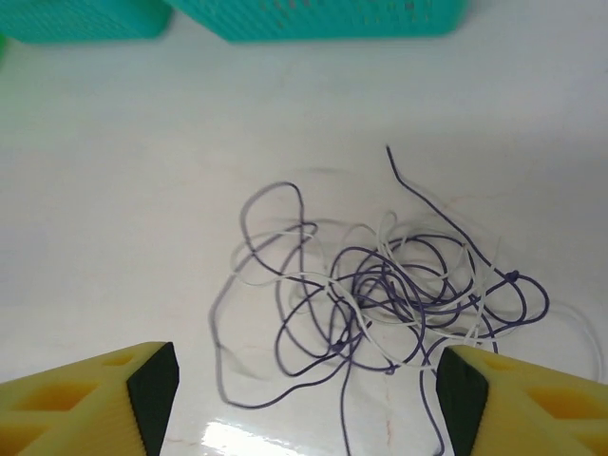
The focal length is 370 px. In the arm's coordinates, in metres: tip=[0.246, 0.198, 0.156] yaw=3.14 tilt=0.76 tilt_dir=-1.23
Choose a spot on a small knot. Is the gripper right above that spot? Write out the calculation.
Small knot: at (514, 275)
Where the gripper would land: (380, 337)
Offset right in the image ≈ 0.078 m
Offset up in the image ≈ 0.035 m
Image right, in the arm's axes = (cos(yaw), sin(yaw)) = (cos(3.14), sin(3.14)) = (-1.000, 0.002)
Image up, in the arm's axes = (-sin(yaw), cos(yaw)) = (-0.002, -1.000)
Move = offset right × image right + offset up × image up = 0.078 × (-1.000, 0.002) + 0.035 × (-0.002, -1.000) = (-0.078, -0.035) m
Goal = tip + move = (0.246, 0.198) + (-0.078, -0.035) = (0.168, 0.163) m
Length of the move = √((-0.078)² + (-0.035)²) = 0.085 m
Lined up (within 0.02 m)? 0.085 ≥ 0.02, so no
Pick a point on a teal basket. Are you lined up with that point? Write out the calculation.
Teal basket: at (237, 19)
Where the gripper would land: (380, 337)
Offset right in the image ≈ -0.087 m
Offset up in the image ≈ 0.223 m
Image right, in the arm's axes = (cos(yaw), sin(yaw)) = (cos(3.14), sin(3.14)) = (-1.000, 0.002)
Image up, in the arm's axes = (-sin(yaw), cos(yaw)) = (-0.002, -1.000)
Move = offset right × image right + offset up × image up = -0.087 × (-1.000, 0.002) + 0.223 × (-0.002, -1.000) = (0.087, -0.223) m
Goal = tip + move = (0.246, 0.198) + (0.087, -0.223) = (0.333, -0.025) m
Length of the move = √(0.087² + (-0.223)²) = 0.239 m
Lined up (within 0.02 m)? 0.239 ≥ 0.02, so no
